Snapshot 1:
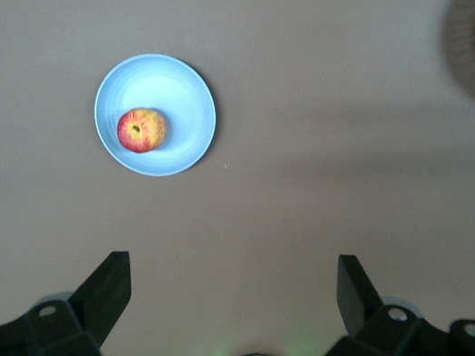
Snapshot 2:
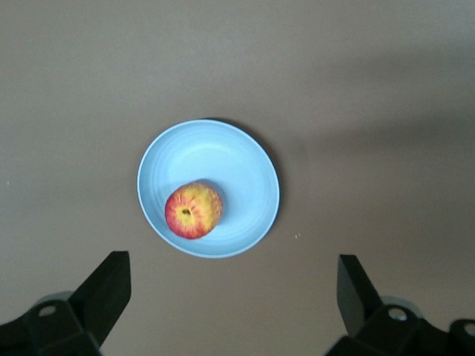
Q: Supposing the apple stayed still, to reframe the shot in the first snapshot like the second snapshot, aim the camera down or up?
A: up
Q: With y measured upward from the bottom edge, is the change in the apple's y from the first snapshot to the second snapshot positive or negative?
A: negative
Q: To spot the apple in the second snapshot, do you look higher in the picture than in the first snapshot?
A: no
